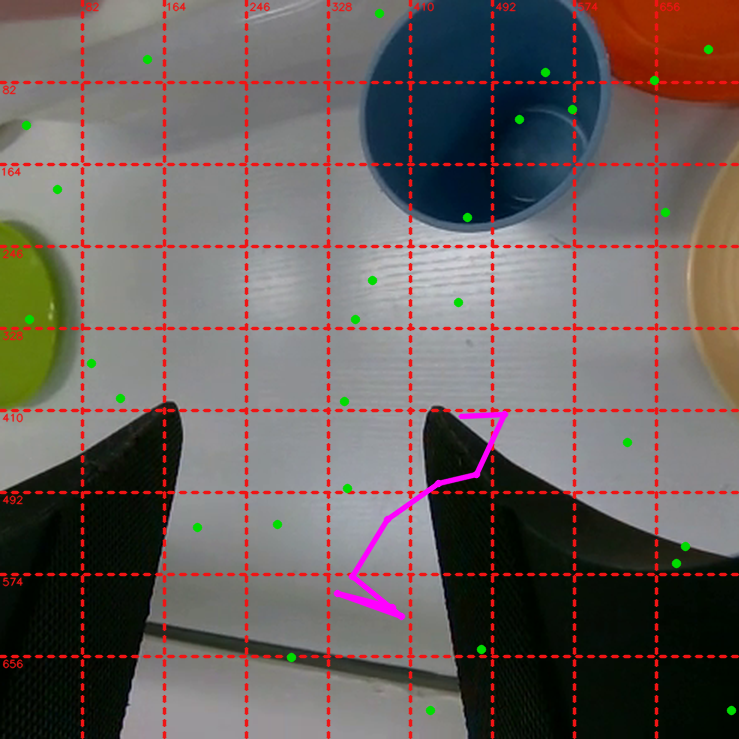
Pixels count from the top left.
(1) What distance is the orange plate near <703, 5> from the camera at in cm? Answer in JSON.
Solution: {"value_cm": 29.3}
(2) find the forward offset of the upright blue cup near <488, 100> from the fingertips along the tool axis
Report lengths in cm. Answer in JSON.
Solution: {"value_cm": 20.8}
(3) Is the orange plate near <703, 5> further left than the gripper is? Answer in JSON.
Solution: {"value": false}
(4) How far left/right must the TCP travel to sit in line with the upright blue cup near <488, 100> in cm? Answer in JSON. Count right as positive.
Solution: {"right_cm": 8.3}
